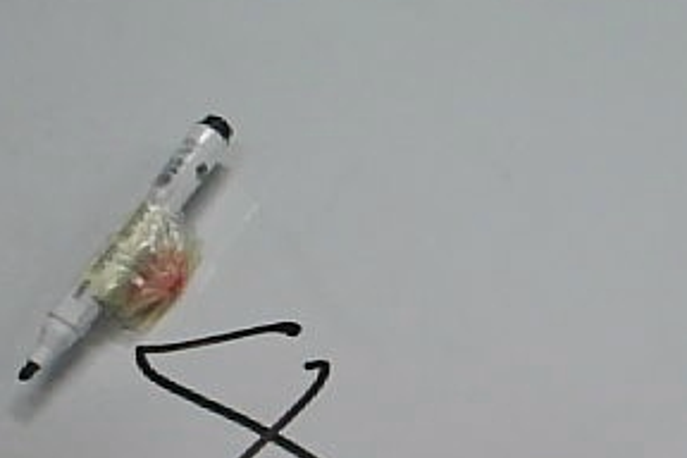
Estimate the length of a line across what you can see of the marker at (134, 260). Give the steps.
Physical size ≈ 3.5 cm
Edges: (110, 241), (180, 295)
Size in the image = √((180 - 110)² + (295 - 241)²) = 88 px
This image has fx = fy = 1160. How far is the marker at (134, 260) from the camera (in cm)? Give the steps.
Distance from the camera = focal length · physical size / size in the image = 1160 · 3.5 / 88 = 46.1 cm
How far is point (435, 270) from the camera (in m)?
0.437
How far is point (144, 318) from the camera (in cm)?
45.8
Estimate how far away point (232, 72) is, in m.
0.524
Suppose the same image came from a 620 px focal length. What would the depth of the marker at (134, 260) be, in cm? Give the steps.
Distance from the camera = focal length · physical size / size in the image = 620 · 3.5 / 88 = 24.7 cm
